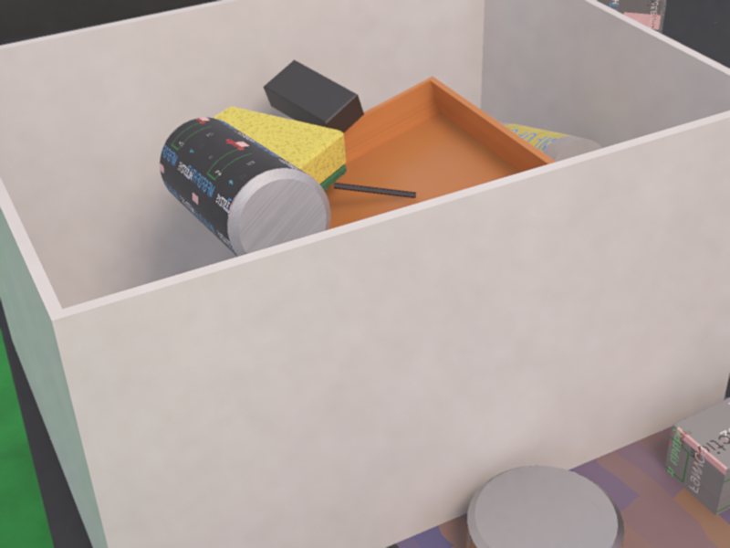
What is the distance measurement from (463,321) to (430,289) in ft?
0.111

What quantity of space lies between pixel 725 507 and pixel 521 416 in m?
0.135

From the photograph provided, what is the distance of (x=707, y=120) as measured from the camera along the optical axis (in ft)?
1.843

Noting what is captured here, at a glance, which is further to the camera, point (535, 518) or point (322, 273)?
point (535, 518)

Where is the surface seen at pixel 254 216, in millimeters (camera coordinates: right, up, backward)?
(-53, 27, -508)

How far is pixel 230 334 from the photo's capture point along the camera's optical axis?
0.483 m

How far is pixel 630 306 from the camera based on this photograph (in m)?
0.607

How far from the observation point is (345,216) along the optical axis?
2.195ft

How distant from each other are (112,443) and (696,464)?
13.45 inches

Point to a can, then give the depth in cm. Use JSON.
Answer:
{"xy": [241, 187], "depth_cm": 50.6}

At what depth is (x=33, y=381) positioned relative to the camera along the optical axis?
0.689m

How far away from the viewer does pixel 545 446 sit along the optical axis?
63.7 cm

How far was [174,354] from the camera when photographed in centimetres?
47.4

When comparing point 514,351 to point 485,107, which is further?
point 485,107

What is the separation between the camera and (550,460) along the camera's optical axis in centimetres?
64.7

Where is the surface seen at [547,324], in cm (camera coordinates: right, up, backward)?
(9.9, -2.7, -58.1)

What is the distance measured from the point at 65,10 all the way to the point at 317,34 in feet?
1.977

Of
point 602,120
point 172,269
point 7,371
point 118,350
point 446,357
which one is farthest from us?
point 7,371
